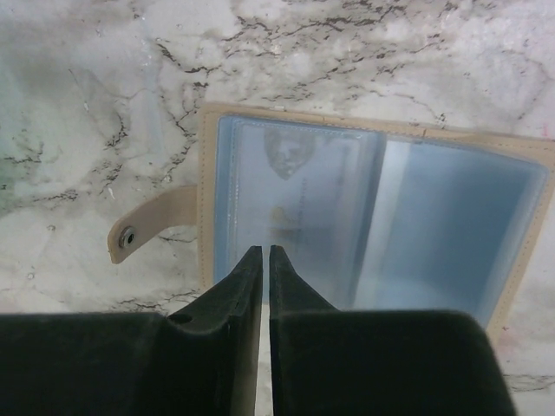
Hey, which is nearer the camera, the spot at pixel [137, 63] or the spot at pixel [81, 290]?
The spot at pixel [137, 63] sits closer.
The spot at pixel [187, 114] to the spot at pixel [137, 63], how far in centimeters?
It comes to 3.3 centimeters.
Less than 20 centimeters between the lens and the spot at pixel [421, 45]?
Yes
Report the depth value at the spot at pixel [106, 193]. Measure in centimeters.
Somewhere near 18.8 centimeters.
